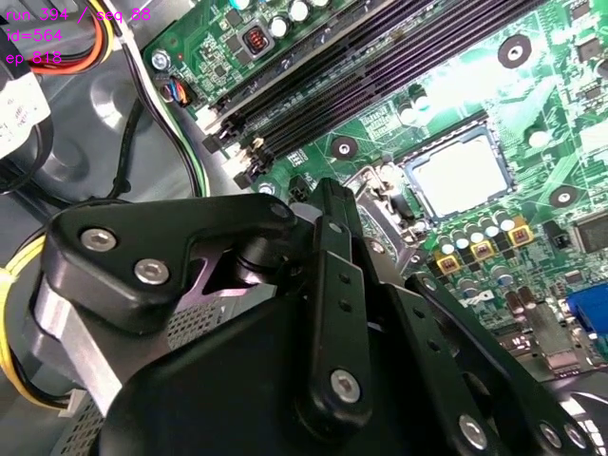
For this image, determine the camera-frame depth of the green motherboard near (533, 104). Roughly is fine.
152 millimetres
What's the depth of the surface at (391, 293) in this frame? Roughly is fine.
99 millimetres
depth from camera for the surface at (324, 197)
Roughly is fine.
139 millimetres
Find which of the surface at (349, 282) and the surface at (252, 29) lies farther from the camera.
the surface at (252, 29)
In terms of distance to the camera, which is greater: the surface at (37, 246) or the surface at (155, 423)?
the surface at (37, 246)
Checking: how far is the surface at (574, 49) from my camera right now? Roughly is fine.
139 millimetres
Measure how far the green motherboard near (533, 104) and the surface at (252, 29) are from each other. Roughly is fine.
116 millimetres
